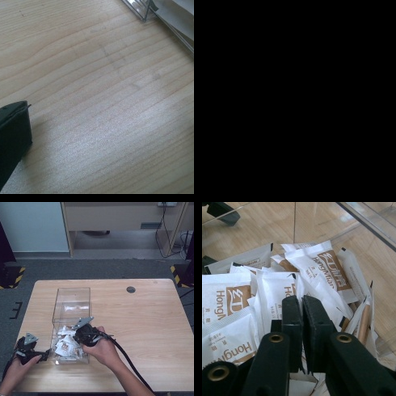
Check whether the point at 250,329 lies at a greater depth than the point at 380,356. nope
Less than 100 millimetres from the camera: is that where the point at 336,382 is? yep
Does the point at 207,217 or the point at 371,335 sit farther from the camera? Reply in plain English. The point at 207,217 sits farther back.
